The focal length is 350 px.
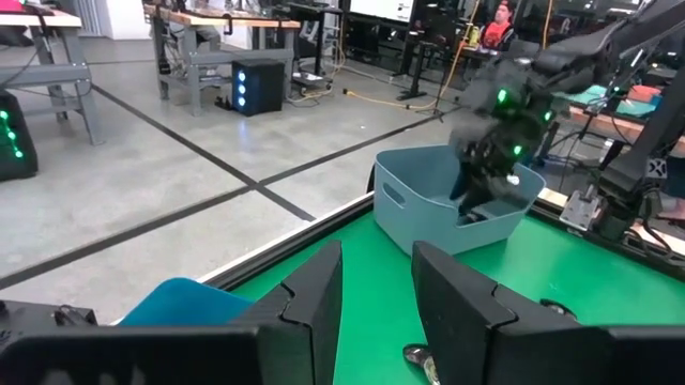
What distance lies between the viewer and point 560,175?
251.5cm

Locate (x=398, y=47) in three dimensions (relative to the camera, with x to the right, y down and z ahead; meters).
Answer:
(0.793, -2.241, 5.216)

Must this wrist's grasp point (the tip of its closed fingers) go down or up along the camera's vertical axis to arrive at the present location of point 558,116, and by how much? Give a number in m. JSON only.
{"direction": "up", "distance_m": 0.127}

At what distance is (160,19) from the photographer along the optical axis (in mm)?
3065

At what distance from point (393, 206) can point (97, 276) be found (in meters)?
1.489

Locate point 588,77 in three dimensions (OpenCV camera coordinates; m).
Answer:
(0.302, -0.148, 0.428)

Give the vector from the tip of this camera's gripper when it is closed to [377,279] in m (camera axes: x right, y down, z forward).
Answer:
(0.034, 0.100, 0.383)

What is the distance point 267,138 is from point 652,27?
8.878 feet

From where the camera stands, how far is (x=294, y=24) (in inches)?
134.49

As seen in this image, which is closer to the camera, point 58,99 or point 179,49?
point 58,99

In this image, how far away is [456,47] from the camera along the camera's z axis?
11.746 feet

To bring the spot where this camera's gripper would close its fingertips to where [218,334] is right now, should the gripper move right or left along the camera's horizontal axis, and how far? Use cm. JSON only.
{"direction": "left", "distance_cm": 2.3}

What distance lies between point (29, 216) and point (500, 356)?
2335 millimetres

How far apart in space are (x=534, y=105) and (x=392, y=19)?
5.059 metres

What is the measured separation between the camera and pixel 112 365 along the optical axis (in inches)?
1.43

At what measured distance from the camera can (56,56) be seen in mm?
2360

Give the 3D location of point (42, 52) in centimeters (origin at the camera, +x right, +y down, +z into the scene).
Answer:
(-193.9, -91.3, 218.9)

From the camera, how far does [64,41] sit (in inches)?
82.32

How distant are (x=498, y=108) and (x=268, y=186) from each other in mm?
1930

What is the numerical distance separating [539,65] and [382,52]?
534.8 cm

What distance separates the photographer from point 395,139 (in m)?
3.266

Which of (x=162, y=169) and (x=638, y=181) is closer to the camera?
(x=638, y=181)

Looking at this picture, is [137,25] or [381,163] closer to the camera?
[381,163]

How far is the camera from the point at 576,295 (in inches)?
20.27

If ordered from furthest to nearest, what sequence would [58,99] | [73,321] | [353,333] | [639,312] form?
[58,99], [73,321], [639,312], [353,333]

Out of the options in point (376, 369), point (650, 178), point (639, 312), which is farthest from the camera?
point (650, 178)

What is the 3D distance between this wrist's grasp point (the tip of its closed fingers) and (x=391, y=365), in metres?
0.320
